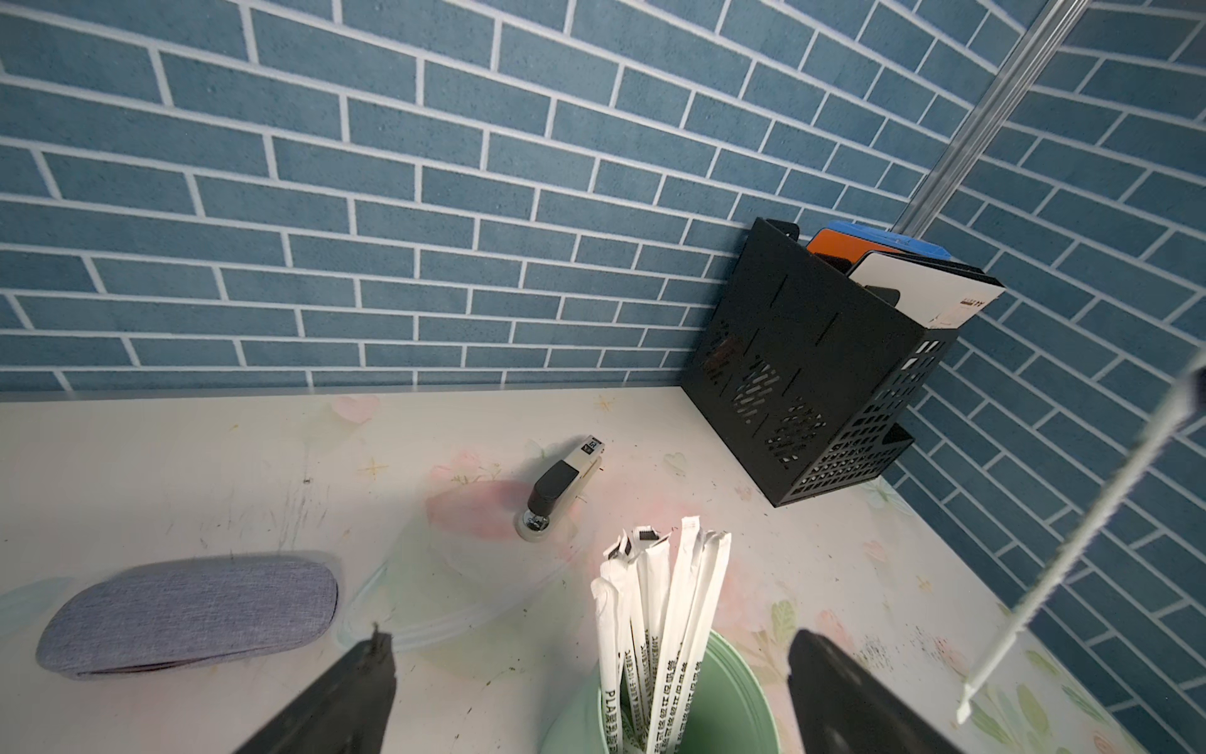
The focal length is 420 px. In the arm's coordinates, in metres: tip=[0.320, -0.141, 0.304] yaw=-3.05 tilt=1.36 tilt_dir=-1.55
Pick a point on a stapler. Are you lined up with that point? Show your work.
Stapler: pixel (561, 487)
Where the gripper would land, going straight down: below the image
Offset right in the image ~ 0.040 m
Offset up in the image ~ 0.240 m
Image right, in the arm's axes = (cos(yaw), sin(yaw)) = (cos(-3.05), sin(-3.05)) = (-0.996, -0.091)
Image up, in the arm's axes = (-sin(yaw), cos(yaw)) = (0.091, -0.996)
Move = offset right * image right + offset up * image up = 0.040 * (-0.996, -0.091) + 0.240 * (0.091, -0.996) = (-0.018, -0.243) m
Target = tip + move = (0.320, -0.141) + (-0.018, -0.243) = (0.302, -0.384) m
Distance to move = sqrt((-0.018)**2 + (-0.243)**2) = 0.244 m
Lined up (within 0.02 m)? 0.244 >= 0.02, so no
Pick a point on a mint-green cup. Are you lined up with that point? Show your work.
Mint-green cup: pixel (730, 712)
Where the gripper would land, going straight down: below the image
Offset right in the image ~ 0.127 m
Offset up in the image ~ 0.040 m
Image right, in the arm's axes = (cos(yaw), sin(yaw)) = (cos(-3.05), sin(-3.05)) = (-0.996, -0.091)
Image up, in the arm's axes = (-sin(yaw), cos(yaw)) = (0.091, -0.996)
Move = offset right * image right + offset up * image up = 0.127 * (-0.996, -0.091) + 0.040 * (0.091, -0.996) = (-0.123, -0.051) m
Target = tip + move = (0.320, -0.141) + (-0.123, -0.051) = (0.197, -0.192) m
Distance to move = sqrt((-0.123)**2 + (-0.051)**2) = 0.133 m
Lined up (within 0.02 m)? 0.133 >= 0.02, so no
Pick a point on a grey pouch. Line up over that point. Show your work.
Grey pouch: pixel (189, 607)
Where the gripper would land, going straight down: below the image
Offset right in the image ~ -0.218 m
Offset up in the image ~ 0.107 m
Image right, in the arm's axes = (cos(yaw), sin(yaw)) = (cos(-3.05), sin(-3.05)) = (-0.996, -0.091)
Image up, in the arm's axes = (-sin(yaw), cos(yaw)) = (0.091, -0.996)
Move = offset right * image right + offset up * image up = -0.218 * (-0.996, -0.091) + 0.107 * (0.091, -0.996) = (0.227, -0.087) m
Target = tip + move = (0.320, -0.141) + (0.227, -0.087) = (0.547, -0.228) m
Distance to move = sqrt(0.227**2 + (-0.087)**2) = 0.243 m
Lined up before moving (within 0.02 m)? 0.243 >= 0.02, so no
